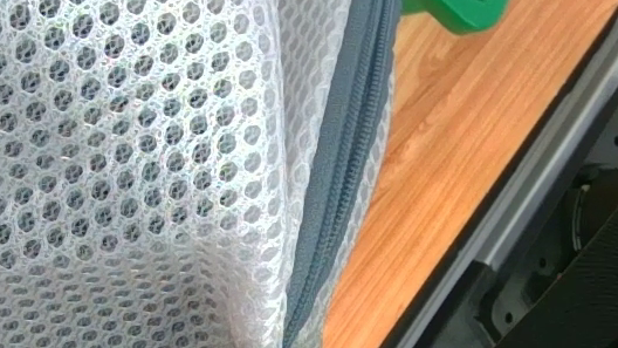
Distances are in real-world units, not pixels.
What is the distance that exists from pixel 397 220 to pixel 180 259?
24.4 centimetres

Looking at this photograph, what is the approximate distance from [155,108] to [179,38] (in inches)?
0.44

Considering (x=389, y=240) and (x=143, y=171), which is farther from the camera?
(x=389, y=240)

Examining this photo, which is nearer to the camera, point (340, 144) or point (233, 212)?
point (233, 212)

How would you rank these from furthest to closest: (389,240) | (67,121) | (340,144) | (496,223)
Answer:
(496,223)
(389,240)
(340,144)
(67,121)

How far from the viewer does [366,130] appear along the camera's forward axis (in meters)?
0.15

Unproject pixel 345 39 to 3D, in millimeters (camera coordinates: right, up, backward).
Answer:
(7, 25, -146)

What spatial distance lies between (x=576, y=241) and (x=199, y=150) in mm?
348

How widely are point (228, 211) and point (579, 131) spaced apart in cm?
37.3

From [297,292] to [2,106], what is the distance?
0.06m

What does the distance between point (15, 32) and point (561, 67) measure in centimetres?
39.0

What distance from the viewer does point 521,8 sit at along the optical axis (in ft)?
1.41

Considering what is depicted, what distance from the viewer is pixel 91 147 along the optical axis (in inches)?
4.66

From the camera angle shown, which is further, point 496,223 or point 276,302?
point 496,223

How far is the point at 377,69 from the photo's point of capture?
0.493 ft

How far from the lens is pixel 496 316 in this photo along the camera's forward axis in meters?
0.40

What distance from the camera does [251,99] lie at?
0.12 m

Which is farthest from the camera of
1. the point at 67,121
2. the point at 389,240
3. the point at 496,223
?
the point at 496,223

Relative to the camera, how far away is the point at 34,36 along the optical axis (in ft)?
0.36

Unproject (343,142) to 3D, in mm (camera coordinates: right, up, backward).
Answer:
(6, 6, -145)

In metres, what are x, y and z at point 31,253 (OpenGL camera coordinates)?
(-0.048, -0.014, -0.127)

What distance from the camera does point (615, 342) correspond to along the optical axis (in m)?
0.12

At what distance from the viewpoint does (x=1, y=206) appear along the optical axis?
123mm
